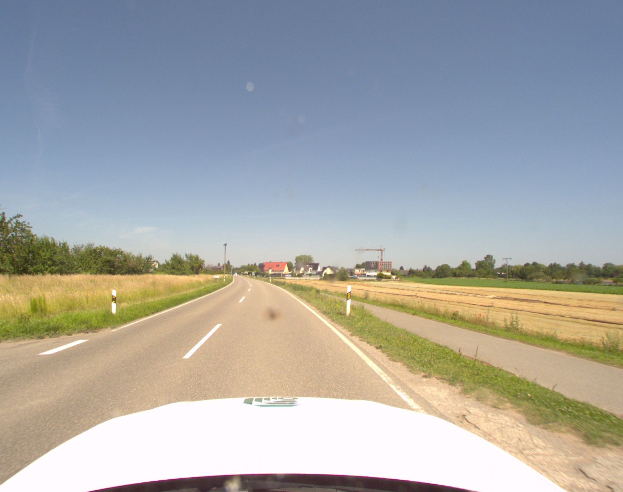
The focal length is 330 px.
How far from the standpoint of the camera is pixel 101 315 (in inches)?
407

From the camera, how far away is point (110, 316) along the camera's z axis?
10045 mm

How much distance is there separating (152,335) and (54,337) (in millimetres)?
2627

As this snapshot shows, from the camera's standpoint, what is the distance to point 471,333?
10797 millimetres

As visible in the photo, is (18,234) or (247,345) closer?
(247,345)

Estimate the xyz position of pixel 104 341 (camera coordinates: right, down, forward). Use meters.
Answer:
(-5.01, 2.27, 7.32)

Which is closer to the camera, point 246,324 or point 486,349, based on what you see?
point 486,349

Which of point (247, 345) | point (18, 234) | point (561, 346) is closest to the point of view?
point (247, 345)

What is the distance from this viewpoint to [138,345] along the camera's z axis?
685cm

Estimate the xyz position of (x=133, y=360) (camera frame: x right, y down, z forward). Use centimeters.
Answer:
(-330, 207, 561)

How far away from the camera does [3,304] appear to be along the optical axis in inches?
393

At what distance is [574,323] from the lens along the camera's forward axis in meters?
17.8

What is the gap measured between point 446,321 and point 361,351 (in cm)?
823

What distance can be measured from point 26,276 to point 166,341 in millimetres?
28065

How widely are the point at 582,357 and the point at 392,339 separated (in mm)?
3929

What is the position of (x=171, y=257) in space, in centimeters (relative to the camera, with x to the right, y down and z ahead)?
(-2902, 236, 6529)

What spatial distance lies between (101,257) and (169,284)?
1770cm

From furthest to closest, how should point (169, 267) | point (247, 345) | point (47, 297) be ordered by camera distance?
point (169, 267) → point (47, 297) → point (247, 345)

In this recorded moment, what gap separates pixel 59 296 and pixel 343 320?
1166 cm

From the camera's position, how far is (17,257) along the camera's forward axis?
30774 millimetres

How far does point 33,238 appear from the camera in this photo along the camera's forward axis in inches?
1214

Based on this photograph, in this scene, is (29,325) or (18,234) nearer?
(29,325)

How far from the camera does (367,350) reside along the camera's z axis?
656 centimetres
